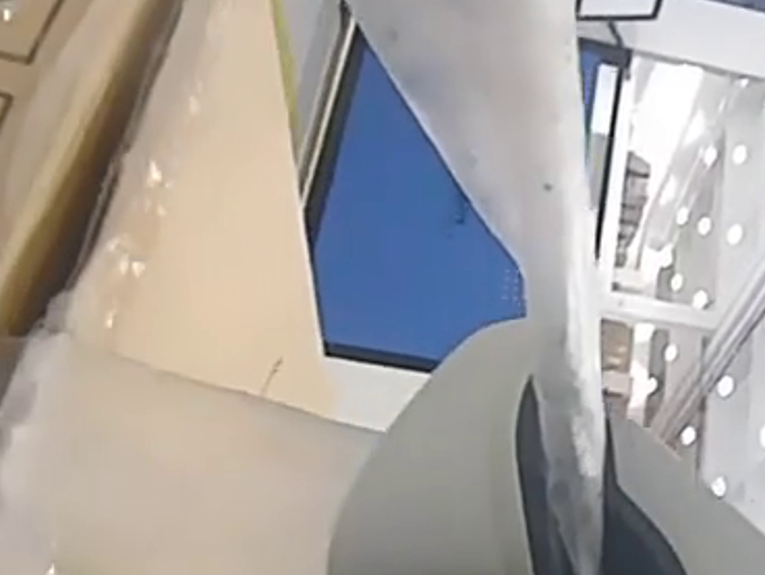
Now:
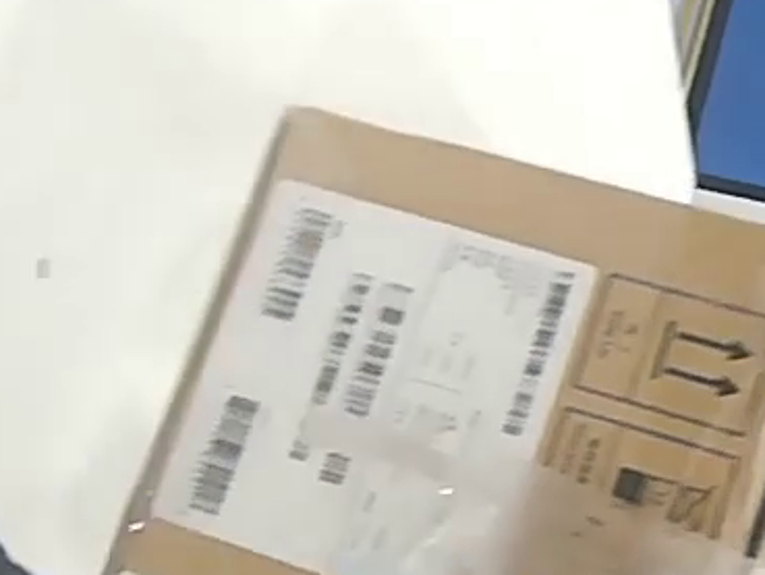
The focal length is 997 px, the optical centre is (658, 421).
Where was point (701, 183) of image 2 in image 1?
[306, 348]
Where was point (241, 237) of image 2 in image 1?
out of view
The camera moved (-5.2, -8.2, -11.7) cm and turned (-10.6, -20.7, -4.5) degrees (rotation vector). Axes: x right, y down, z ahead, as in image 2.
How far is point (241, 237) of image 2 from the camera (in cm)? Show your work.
In image 1: out of view, so can't triangulate
Depth by eye: about 27.7 cm
